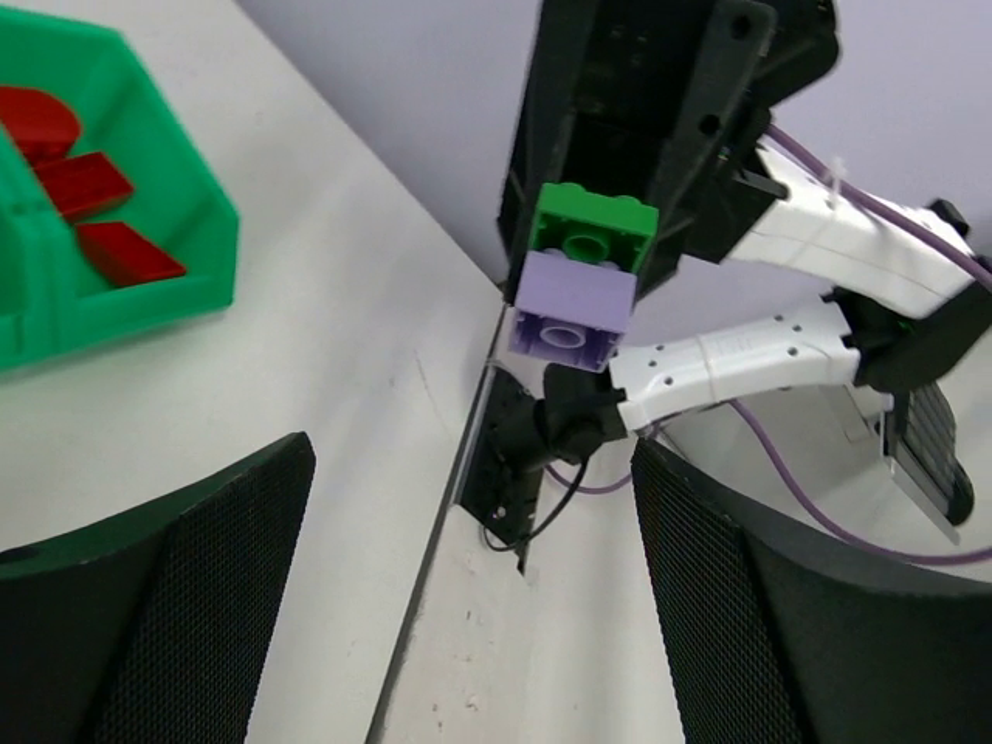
The camera is separated from the green tray by 12 inches.
The depth of the long green lego at (x=597, y=228) is 6 inches.
